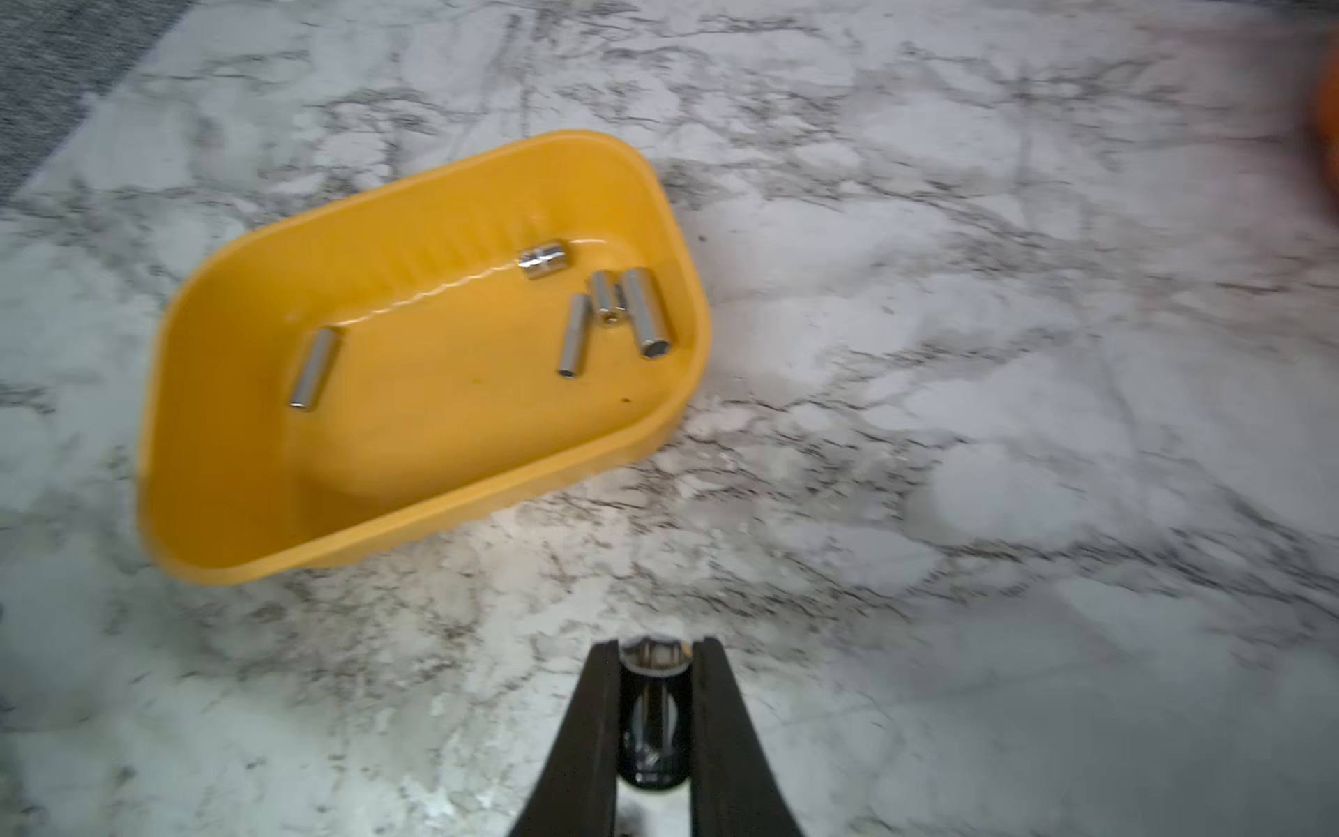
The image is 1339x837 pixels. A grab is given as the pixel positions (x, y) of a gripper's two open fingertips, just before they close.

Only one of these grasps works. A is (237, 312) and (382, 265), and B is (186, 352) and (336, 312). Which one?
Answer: B

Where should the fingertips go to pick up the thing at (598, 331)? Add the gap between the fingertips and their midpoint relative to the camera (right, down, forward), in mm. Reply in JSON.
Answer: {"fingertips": [[466, 479], [490, 565]], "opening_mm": 38, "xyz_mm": [-75, 46, 201]}

